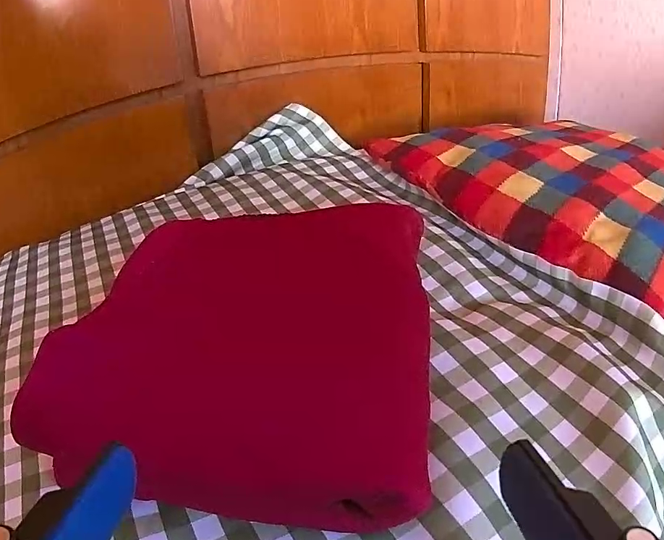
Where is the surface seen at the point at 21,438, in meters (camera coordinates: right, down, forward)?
(-0.168, 0.086, 0.187)

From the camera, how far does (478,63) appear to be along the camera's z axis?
776 mm

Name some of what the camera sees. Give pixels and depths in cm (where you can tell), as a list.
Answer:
- dark red garment (258, 360)
- cushion (569, 200): 38.4 cm

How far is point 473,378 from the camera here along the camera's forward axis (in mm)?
277

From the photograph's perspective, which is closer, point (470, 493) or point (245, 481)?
point (245, 481)

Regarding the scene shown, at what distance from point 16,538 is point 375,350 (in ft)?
0.603

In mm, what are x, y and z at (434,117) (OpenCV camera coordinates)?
(189, -284, 782)

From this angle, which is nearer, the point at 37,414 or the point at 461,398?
the point at 37,414

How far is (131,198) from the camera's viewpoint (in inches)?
22.61

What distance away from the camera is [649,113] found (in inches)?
30.21

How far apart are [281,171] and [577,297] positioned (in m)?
0.410

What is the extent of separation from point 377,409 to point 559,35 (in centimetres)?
102.2

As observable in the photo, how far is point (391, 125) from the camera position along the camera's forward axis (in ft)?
2.447

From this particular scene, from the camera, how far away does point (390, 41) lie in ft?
2.195

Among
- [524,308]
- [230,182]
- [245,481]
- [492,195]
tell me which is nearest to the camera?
[245,481]

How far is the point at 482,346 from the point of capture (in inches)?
11.99

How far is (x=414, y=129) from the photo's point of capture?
30.43 inches

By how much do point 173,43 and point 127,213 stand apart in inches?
9.27
